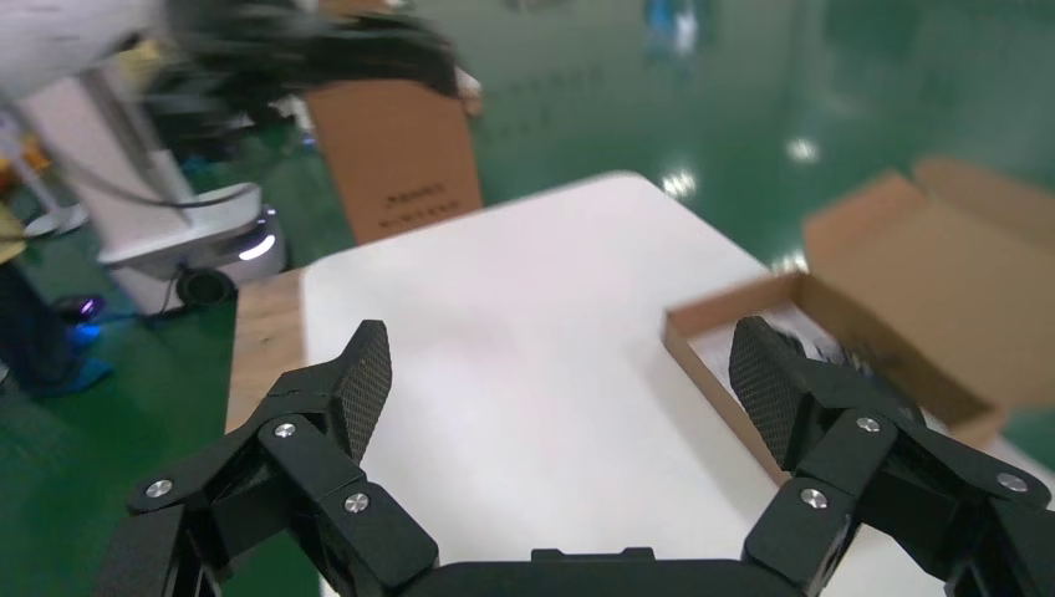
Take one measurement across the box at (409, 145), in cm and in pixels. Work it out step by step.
Real size ≈ 43.9 cm
Opposite edges: (330, 169), (467, 128)
Size in pixels = √((467 - 330)² + (169 - 128)²) = 143 px
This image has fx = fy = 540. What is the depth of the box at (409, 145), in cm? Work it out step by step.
Depth = focal length × real size / size in pixels = 540 × 43.9 / 143 = 165.8 cm
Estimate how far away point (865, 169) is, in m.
2.460
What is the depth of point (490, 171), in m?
3.067
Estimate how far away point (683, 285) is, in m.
0.672
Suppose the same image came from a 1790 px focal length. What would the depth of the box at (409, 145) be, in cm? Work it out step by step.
Depth = focal length × real size / size in pixels = 1790 × 43.9 / 143 = 549.5 cm
